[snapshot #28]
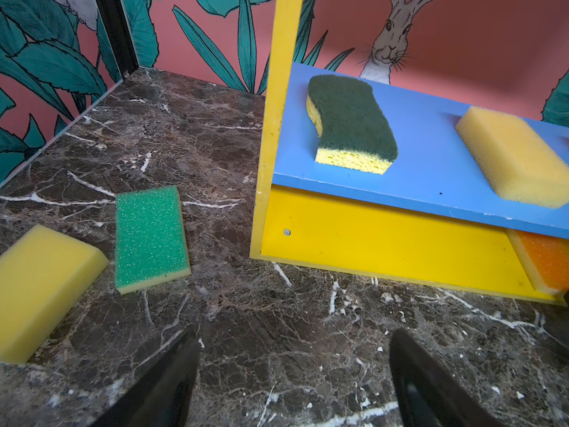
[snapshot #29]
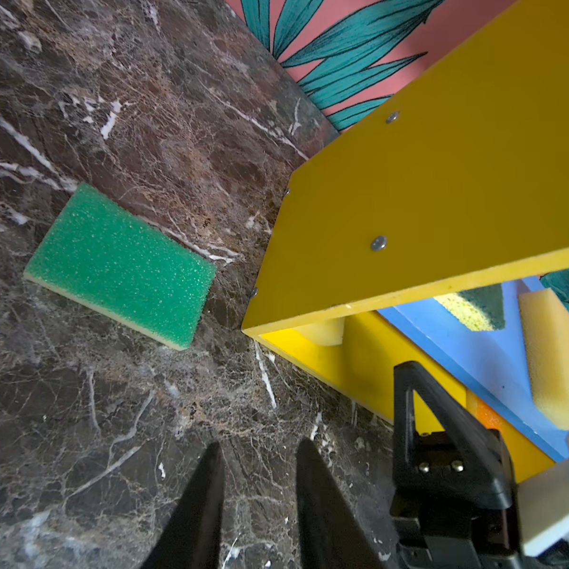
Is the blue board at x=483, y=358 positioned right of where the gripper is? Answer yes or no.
Yes

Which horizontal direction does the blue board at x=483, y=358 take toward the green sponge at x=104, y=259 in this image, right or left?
Left

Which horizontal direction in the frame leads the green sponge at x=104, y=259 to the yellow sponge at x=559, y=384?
Right

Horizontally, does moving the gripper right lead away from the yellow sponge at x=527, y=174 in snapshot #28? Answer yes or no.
No

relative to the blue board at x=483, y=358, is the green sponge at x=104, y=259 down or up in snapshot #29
Up

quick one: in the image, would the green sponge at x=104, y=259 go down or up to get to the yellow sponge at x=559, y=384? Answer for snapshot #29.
Down

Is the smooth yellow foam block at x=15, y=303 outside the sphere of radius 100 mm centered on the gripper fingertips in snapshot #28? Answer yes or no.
Yes

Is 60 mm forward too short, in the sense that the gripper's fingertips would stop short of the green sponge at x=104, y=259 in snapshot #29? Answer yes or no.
Yes

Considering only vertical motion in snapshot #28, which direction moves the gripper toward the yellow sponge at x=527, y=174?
Up

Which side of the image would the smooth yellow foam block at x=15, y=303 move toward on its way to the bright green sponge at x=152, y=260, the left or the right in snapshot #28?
Right

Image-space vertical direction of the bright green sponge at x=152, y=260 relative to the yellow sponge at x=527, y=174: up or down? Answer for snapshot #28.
Down

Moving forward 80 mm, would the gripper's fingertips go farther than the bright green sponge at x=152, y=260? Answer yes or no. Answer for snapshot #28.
No

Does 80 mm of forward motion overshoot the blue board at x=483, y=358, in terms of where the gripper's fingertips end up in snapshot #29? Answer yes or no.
No

